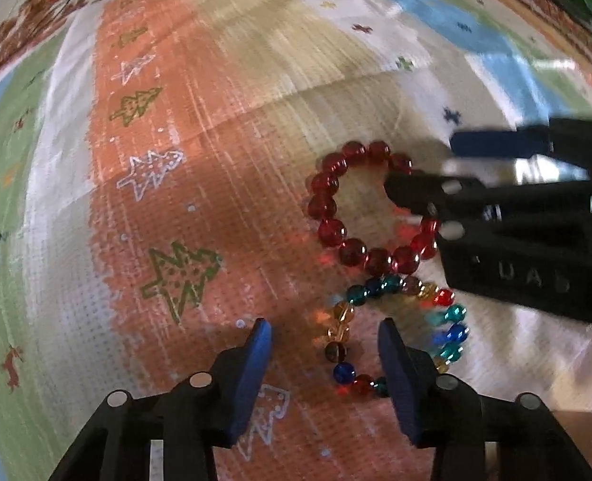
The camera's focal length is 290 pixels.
Let me know the depth of pixel (515, 173). 148 mm.
distance from camera to pixel (223, 272)? 130 mm.
the depth at pixel (101, 396)? 103 mm.
Who is nearer to the camera, pixel (255, 433) or pixel (90, 271)? Pixel (255, 433).
Which one's nearer, pixel (265, 367) or pixel (208, 405)? Pixel (208, 405).
I need the actual distance from pixel (265, 367) to pixel (90, 271), not the on-screen one. 106 mm.
Between pixel (515, 173) and pixel (208, 405), how far is it? 207 mm.
